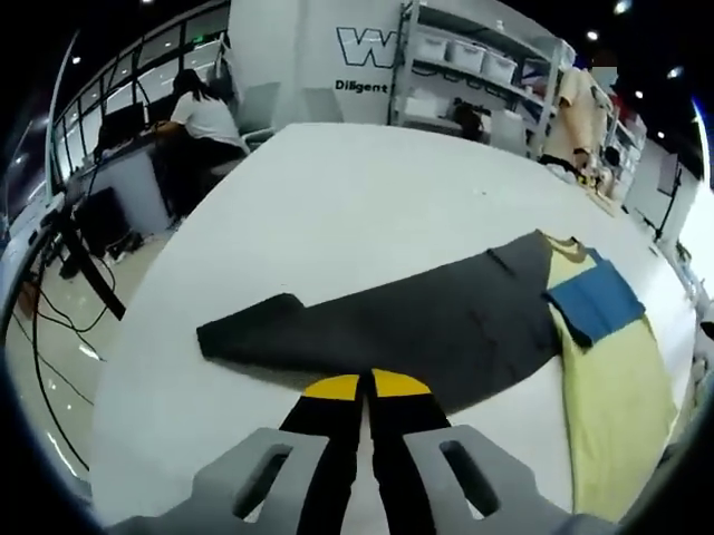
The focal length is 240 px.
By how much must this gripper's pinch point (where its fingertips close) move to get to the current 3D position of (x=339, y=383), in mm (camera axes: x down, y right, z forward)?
(0, -7, -31)

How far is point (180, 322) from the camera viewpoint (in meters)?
0.156

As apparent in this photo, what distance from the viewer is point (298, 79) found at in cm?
167.1

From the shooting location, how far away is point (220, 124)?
112.5 centimetres

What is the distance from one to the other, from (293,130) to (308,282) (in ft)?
2.226

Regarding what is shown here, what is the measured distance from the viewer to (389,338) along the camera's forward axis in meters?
0.157

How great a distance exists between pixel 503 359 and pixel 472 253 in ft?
0.444

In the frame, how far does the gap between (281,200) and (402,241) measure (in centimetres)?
17.7

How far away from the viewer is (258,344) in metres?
0.140

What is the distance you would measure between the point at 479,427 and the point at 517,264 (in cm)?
19.1

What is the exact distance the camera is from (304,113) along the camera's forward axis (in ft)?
4.546

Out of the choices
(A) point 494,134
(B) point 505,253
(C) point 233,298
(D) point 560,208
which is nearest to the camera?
(C) point 233,298

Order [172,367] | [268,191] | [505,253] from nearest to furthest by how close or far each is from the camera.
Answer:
1. [172,367]
2. [505,253]
3. [268,191]

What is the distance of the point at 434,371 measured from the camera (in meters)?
0.141

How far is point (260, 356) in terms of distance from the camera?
138mm

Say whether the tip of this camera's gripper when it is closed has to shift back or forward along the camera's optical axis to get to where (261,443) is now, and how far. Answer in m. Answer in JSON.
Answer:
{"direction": "back", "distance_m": 0.074}

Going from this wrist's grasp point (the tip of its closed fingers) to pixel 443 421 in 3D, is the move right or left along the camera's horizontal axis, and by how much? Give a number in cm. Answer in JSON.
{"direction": "right", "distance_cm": 2.9}

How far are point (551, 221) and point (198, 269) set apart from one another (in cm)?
58.4

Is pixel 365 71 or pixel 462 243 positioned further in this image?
pixel 365 71

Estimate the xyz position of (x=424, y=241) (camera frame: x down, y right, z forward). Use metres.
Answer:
(-0.029, 0.070, 0.261)

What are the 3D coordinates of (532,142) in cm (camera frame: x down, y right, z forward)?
(-135.0, 183.7, 178.8)

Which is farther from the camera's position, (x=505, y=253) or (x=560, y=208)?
(x=560, y=208)

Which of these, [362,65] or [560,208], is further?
[362,65]

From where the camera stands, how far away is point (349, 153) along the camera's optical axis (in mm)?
483

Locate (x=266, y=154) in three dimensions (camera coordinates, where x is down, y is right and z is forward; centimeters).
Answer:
(-26.1, -22.2, 47.1)

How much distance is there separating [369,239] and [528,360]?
0.199 metres

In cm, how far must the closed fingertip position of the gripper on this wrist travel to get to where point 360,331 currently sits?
3.5
